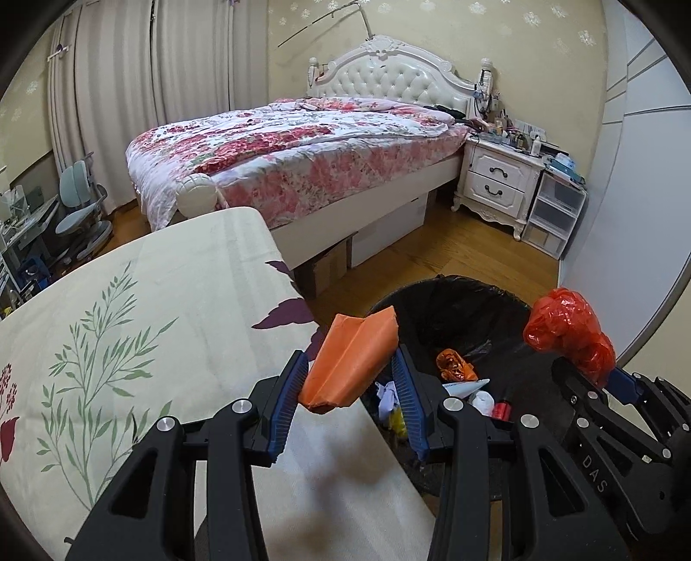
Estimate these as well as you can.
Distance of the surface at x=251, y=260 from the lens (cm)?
25.6 centimeters
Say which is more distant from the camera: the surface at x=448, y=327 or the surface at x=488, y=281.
the surface at x=488, y=281
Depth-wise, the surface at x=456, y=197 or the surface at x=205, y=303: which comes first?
the surface at x=205, y=303
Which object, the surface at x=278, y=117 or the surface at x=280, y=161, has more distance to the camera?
the surface at x=278, y=117
